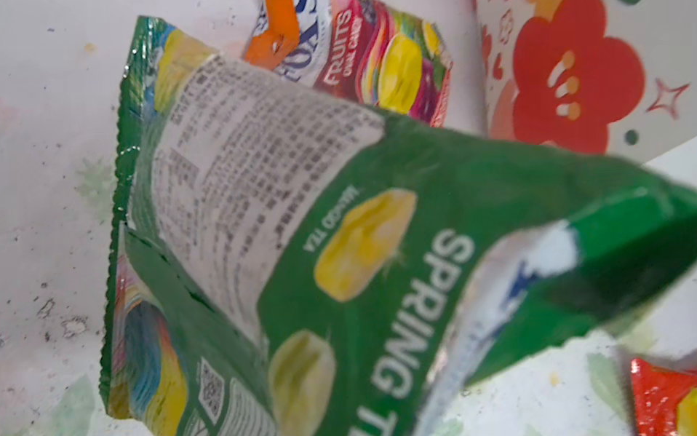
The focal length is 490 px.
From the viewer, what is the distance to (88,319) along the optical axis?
242 mm

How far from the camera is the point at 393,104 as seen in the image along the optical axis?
0.974 ft

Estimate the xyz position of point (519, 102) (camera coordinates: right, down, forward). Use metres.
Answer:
(0.104, -0.067, 0.306)

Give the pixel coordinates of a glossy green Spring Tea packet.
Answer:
[326, 275]

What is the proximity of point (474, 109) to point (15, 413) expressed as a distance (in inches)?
12.96

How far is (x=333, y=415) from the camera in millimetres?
70

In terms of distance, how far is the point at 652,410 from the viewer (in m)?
0.33

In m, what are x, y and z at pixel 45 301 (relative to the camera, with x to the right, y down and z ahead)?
(-0.152, 0.039, 0.238)

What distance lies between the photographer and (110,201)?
0.26 metres

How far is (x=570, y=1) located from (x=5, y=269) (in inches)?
12.51

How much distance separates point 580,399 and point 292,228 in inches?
12.40

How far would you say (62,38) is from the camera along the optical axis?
27.7cm

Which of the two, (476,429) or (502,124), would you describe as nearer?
(476,429)

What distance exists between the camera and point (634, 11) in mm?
230

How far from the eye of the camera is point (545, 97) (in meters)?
0.28

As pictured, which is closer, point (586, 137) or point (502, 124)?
point (586, 137)

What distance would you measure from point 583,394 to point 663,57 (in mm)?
207
